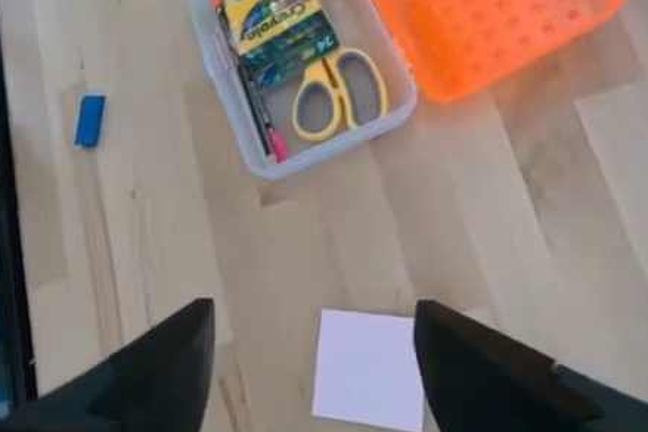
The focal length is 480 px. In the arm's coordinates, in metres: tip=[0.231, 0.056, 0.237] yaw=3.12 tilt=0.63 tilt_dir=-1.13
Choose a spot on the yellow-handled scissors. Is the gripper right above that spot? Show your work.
Yellow-handled scissors: at (337, 89)
Spot straight below the gripper: (395, 330)
Error right in the picture ≈ -0.034 m
Error up in the picture ≈ 0.182 m
Picture right, in the arm's axes = (cos(yaw), sin(yaw)) = (cos(3.12), sin(3.12)) = (-1.000, 0.022)
Picture up, in the arm's axes = (-sin(yaw), cos(yaw)) = (-0.022, -1.000)
Move = error right · picture right + error up · picture up = -0.034 · (-1.000, 0.022) + 0.182 · (-0.022, -1.000) = (0.030, -0.183) m
Target = tip + move = (0.231, 0.056) + (0.030, -0.183) = (0.261, -0.127) m
Distance to move = √(0.030² + (-0.183)²) = 0.185 m
Lined up (within 0.02 m)? 0.185 ≥ 0.02, so no
